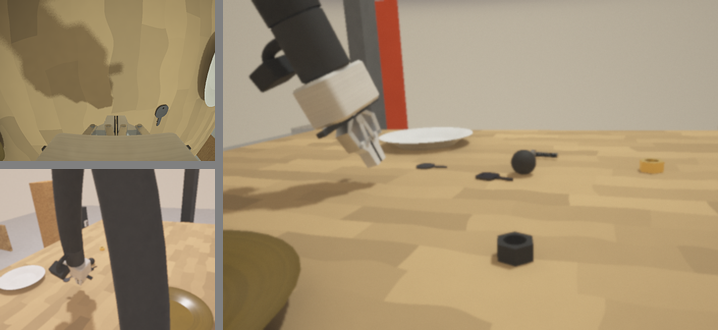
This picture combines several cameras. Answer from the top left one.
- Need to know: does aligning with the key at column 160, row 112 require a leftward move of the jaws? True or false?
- false
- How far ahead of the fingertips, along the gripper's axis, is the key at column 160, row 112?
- 0.051 m
